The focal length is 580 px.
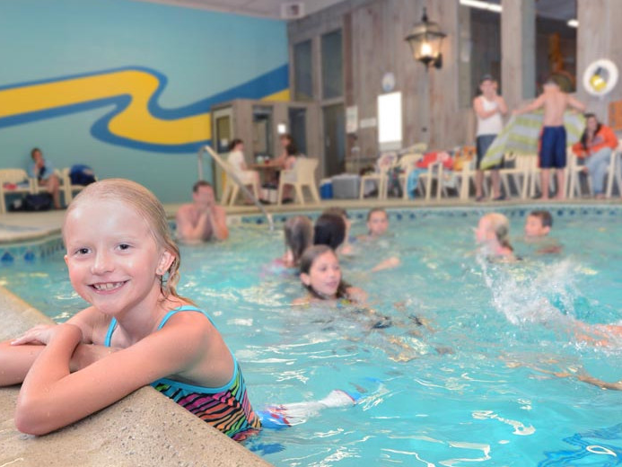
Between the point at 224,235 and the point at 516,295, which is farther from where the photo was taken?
the point at 224,235

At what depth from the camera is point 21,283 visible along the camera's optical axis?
4.31 m

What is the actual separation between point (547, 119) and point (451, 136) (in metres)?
3.00

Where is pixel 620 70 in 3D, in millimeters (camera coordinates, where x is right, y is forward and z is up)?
(4699, 8920, 2473)

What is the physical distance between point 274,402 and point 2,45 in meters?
11.5

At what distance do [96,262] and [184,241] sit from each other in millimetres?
5376

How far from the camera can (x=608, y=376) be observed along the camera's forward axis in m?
2.14

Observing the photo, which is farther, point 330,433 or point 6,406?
point 330,433

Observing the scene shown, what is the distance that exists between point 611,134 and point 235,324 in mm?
7584

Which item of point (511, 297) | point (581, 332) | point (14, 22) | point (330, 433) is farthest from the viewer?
point (14, 22)

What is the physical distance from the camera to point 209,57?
13.5m

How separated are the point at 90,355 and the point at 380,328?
5.98 ft

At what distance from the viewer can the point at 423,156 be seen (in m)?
11.0

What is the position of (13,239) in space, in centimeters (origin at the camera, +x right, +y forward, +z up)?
(-274, 524, -5)

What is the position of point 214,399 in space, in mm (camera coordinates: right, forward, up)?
(-228, 1367, -394)

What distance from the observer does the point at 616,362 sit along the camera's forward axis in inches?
89.5

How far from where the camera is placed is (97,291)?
44.9 inches

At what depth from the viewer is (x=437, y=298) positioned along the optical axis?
365 centimetres

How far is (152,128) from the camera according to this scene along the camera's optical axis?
1287 cm

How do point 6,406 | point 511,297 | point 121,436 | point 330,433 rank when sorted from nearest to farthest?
1. point 121,436
2. point 6,406
3. point 330,433
4. point 511,297

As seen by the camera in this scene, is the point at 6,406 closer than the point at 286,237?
Yes

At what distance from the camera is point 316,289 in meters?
3.29

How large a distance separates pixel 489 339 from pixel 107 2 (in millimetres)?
12056
